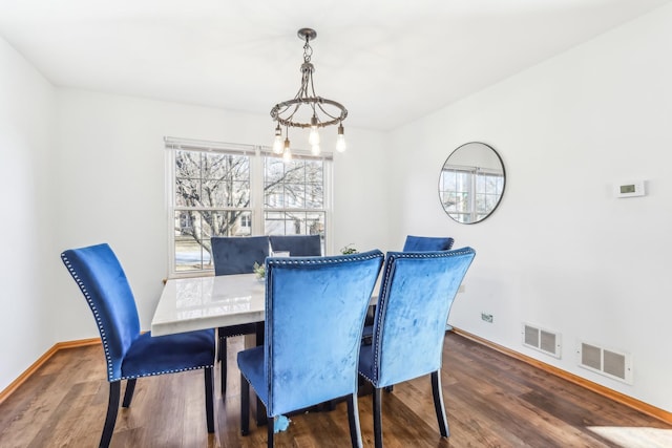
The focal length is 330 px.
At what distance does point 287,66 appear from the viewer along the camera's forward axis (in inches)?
102

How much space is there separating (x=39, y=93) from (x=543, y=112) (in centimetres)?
408

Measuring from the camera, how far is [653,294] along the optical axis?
2.00 m

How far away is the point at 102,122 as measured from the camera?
3.11 metres

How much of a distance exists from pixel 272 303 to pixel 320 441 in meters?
0.97

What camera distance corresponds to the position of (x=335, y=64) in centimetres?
255

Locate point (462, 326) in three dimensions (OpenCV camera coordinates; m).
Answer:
(1.30, 1.06, 3.37)

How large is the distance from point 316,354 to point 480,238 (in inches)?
91.5

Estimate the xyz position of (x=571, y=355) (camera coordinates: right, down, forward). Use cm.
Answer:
(172, 96, 239)

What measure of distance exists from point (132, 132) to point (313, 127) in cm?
218

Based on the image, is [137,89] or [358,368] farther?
[137,89]

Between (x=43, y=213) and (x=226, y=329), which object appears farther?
(x=43, y=213)

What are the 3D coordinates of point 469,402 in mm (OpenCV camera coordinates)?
(858, 1144, 2098)

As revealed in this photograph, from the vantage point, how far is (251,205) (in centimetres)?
370

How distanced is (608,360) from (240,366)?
2370mm

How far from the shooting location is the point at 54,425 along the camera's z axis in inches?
73.0

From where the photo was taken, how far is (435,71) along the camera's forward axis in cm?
272

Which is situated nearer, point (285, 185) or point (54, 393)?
point (54, 393)

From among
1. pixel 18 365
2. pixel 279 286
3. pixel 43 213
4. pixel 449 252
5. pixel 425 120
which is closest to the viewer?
pixel 279 286

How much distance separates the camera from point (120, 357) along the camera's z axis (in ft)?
5.19

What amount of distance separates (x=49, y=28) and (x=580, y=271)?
3941 millimetres

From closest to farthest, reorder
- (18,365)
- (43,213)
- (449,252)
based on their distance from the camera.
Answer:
(449,252) → (18,365) → (43,213)

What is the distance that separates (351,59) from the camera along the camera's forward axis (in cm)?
247
